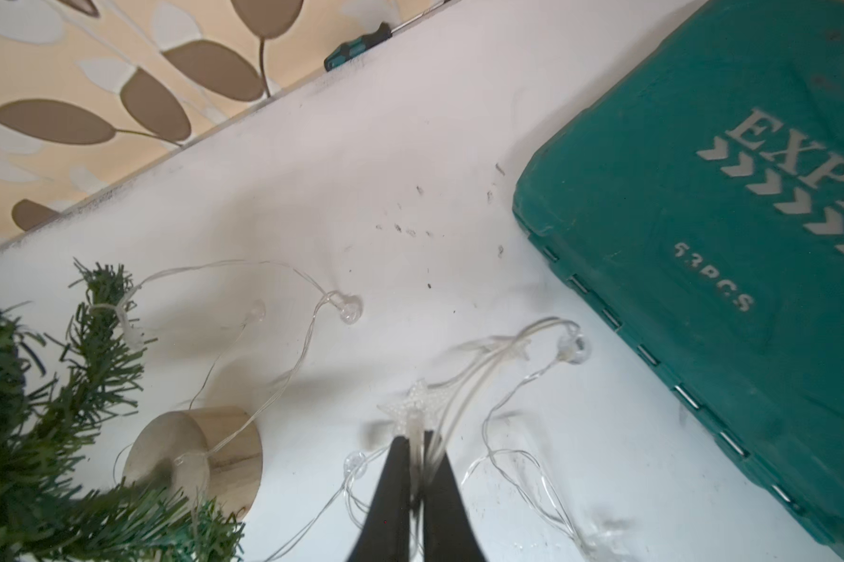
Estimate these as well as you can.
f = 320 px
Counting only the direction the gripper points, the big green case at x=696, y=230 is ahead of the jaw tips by 10 centimetres.
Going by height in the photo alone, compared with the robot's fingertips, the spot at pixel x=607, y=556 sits lower.
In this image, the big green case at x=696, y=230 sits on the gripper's right.
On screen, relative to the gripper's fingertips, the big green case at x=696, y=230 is higher.
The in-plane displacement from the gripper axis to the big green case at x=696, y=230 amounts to 15 centimetres right and 3 centimetres up.
